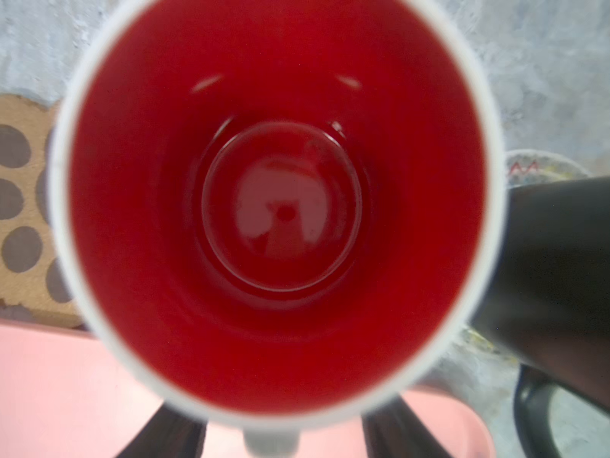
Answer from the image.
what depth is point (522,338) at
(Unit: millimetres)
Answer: about 101 millimetres
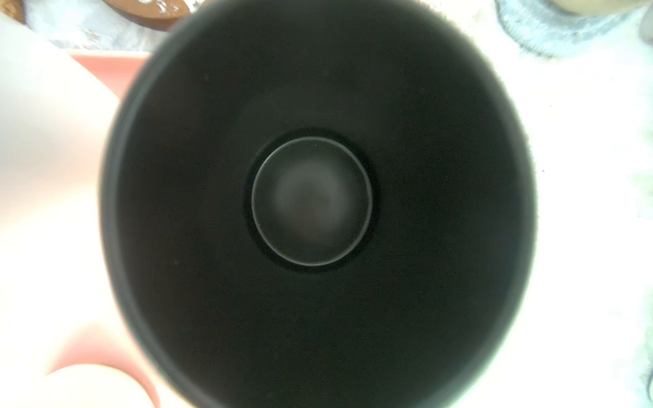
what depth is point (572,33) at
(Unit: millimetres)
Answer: about 142 millimetres
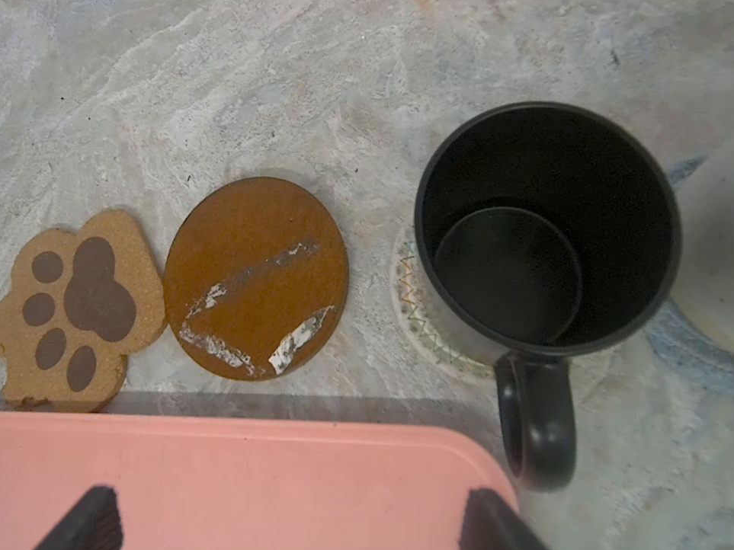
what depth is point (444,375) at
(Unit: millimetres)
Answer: about 280 millimetres
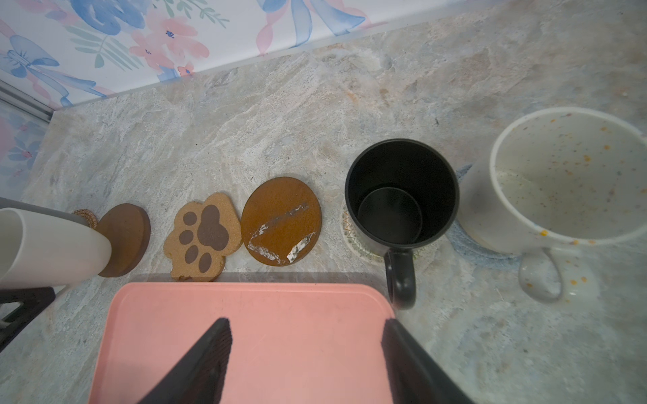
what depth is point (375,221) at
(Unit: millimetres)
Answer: about 265 millimetres
